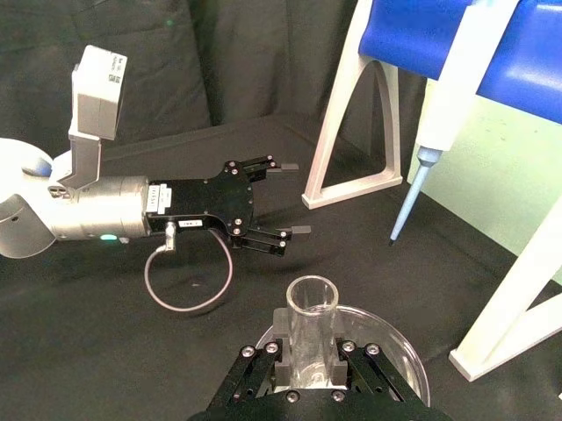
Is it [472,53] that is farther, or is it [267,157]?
[267,157]

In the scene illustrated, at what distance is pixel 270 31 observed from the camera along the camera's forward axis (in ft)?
2.209

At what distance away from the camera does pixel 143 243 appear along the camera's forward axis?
445 mm

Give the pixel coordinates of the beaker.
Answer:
(313, 342)

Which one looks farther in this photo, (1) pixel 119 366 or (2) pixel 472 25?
(1) pixel 119 366

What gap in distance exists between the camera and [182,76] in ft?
2.134

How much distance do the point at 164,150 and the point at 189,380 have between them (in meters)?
0.471

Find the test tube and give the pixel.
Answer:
[312, 324]

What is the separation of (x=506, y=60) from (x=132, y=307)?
0.402 meters

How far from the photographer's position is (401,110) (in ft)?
2.595

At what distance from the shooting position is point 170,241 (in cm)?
30.3

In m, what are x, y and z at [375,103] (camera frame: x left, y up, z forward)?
(-0.224, 0.253, 0.811)

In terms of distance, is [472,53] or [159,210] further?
[159,210]

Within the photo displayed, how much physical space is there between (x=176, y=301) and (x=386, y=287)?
9.04 inches

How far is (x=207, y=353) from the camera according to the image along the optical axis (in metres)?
0.323

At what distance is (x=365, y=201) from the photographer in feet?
1.679

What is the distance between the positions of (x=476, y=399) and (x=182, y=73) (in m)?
0.653

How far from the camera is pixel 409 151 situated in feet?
2.759

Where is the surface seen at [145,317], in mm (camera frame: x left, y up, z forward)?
(139, -109, 355)
